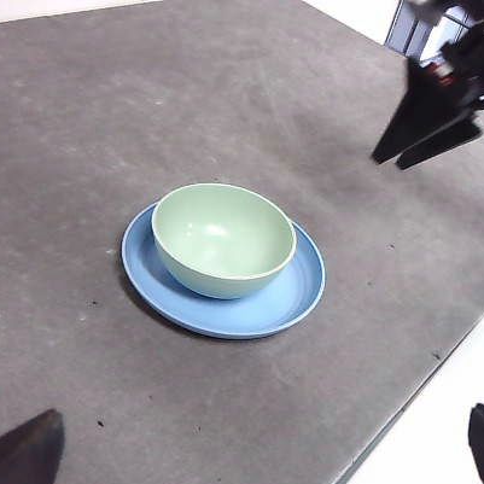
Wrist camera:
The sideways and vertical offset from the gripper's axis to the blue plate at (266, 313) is 3 mm to the left and 131 mm down.
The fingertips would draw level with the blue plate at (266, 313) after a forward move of 374 mm.
